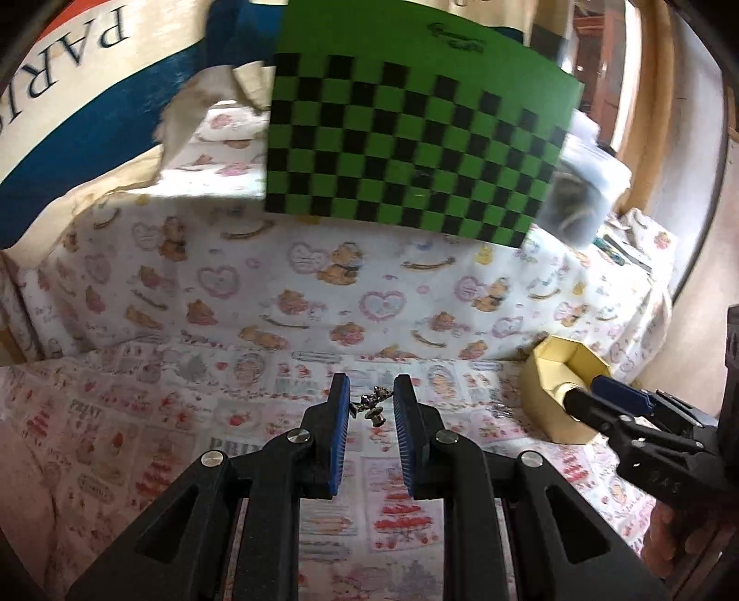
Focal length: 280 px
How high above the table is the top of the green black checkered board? 22.0cm
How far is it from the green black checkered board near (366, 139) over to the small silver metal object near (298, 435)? 13.1cm
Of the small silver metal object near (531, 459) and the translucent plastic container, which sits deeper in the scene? The translucent plastic container
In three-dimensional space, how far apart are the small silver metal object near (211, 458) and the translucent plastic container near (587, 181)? 30.6cm
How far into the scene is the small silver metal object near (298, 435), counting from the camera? 7.5cm
